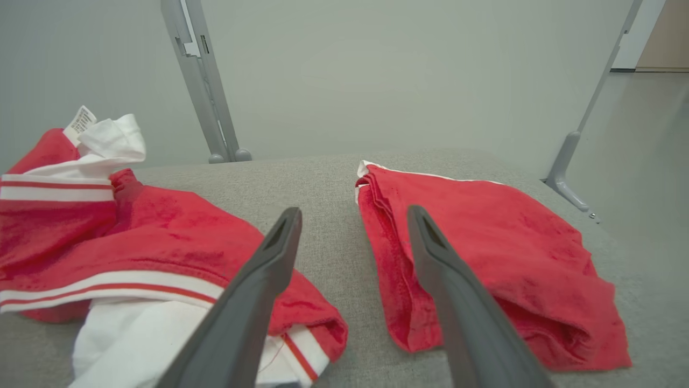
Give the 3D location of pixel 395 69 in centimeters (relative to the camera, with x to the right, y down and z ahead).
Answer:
(11.8, -29.0, 61.6)

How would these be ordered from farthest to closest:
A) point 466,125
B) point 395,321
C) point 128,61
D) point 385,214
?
point 466,125
point 128,61
point 385,214
point 395,321

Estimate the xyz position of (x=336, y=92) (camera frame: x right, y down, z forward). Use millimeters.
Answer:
(-20, -241, 632)

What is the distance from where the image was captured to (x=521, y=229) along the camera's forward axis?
207mm

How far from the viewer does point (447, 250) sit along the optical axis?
3.28 inches

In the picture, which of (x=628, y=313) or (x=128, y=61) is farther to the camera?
(x=128, y=61)

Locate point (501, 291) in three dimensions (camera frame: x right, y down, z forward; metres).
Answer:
(0.081, 0.050, 0.136)

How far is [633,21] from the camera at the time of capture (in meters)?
0.59

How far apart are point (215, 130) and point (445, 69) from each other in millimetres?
572

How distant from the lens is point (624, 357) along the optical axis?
0.15 meters

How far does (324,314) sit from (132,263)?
0.391 feet

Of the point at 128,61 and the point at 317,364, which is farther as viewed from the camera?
the point at 128,61

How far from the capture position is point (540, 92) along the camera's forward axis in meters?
0.68

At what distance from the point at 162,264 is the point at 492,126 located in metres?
0.79

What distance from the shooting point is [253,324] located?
66 millimetres

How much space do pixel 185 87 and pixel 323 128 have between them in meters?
0.32

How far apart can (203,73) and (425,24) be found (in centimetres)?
49.5

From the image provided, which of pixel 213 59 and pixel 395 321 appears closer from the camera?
pixel 395 321

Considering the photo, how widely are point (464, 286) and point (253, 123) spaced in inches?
26.21

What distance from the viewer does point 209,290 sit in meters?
0.16

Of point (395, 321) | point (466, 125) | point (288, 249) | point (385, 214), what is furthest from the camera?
point (466, 125)

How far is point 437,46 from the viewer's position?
59.5 cm

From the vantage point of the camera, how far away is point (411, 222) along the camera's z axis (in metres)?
0.10
